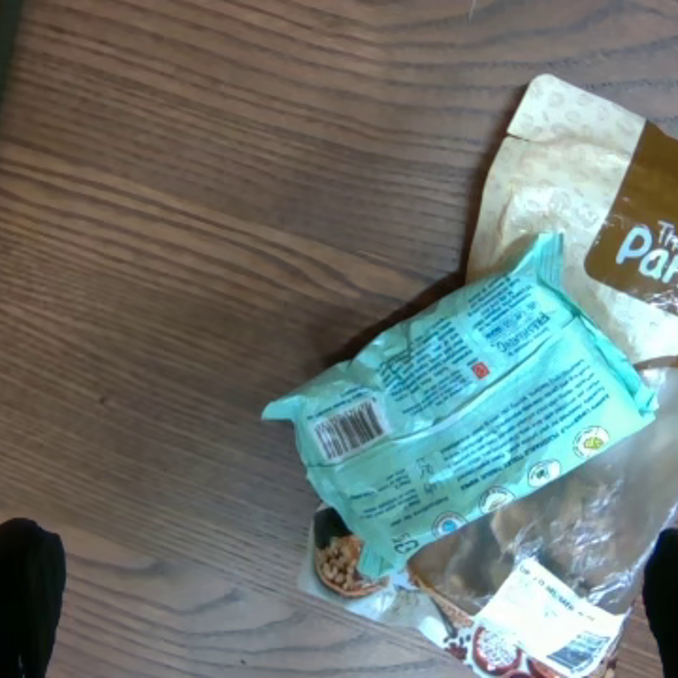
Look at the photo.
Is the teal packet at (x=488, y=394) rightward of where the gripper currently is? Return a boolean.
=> true
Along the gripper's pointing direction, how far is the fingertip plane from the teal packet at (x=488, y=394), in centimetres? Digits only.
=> 11.4
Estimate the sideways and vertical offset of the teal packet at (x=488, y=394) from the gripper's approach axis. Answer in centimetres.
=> right: 5.0, then down: 3.9
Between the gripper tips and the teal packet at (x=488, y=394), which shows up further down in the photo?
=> the gripper tips
